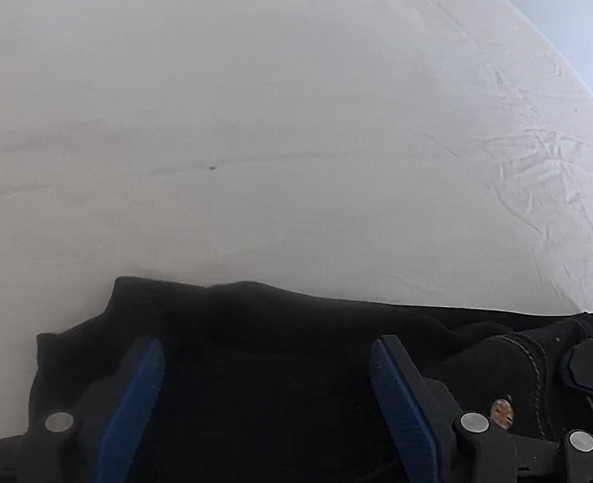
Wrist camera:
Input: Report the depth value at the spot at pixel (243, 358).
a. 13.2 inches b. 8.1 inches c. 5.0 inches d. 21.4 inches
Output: c
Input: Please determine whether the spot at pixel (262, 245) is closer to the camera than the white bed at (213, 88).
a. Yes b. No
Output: a
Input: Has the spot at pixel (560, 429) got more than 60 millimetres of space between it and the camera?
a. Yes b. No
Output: a
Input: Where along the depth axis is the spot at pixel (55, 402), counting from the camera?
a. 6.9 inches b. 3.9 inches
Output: b
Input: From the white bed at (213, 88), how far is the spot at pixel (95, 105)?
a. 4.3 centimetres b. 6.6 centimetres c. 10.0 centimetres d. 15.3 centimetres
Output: b
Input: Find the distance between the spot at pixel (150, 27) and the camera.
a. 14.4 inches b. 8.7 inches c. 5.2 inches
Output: b
